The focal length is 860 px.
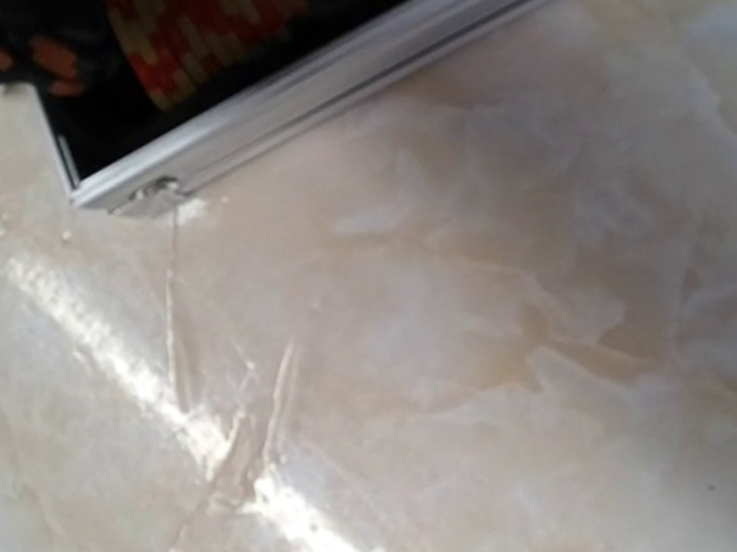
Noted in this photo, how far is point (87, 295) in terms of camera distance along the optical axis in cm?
22.7

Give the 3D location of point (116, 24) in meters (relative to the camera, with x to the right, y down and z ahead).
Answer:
(-0.054, -0.054, 0.177)

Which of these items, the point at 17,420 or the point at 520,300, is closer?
the point at 520,300

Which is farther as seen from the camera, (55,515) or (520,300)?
(55,515)

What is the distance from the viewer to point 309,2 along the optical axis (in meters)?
0.176

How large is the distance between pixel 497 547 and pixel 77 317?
0.409 feet

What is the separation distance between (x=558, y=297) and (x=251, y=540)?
0.316ft

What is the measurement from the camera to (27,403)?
231 mm

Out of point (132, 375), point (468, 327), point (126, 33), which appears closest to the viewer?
point (126, 33)

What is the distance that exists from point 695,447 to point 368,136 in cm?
10.4

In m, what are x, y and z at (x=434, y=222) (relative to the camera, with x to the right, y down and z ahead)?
(0.015, -0.012, 0.201)

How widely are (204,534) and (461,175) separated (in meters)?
0.111

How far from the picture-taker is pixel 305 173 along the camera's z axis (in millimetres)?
210

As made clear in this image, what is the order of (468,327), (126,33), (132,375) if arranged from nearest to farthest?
(126,33), (468,327), (132,375)

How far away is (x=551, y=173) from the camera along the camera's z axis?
7.64 inches

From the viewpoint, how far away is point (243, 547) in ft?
0.694

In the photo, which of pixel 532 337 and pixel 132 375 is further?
pixel 132 375

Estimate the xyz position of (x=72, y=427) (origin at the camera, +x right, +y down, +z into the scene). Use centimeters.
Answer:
(-8.1, 4.2, 22.7)

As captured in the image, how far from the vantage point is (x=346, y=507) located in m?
0.205

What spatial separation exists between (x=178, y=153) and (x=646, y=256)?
0.106 meters

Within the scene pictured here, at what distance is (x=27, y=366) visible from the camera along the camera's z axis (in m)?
0.232

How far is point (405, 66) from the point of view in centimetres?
20.1

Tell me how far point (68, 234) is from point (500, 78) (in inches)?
4.83
